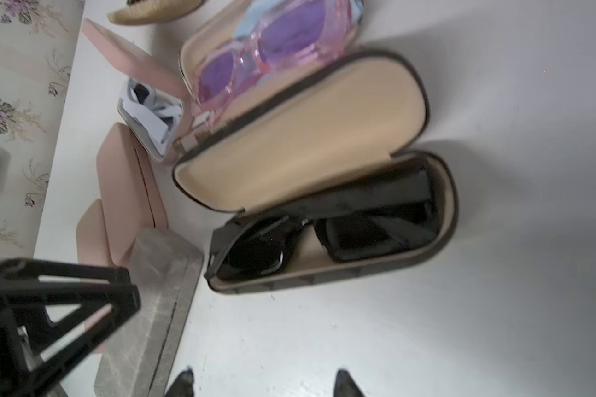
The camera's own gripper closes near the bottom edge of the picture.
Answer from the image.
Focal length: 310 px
How far should the end effector advance along its axis to be level with the pink case at (x=132, y=207), in centimetres?
=> Still 22 cm.
Where does the pink case at (x=132, y=207) sit, left or right, with respect to the gripper?
=> Left, as far as I can tell.
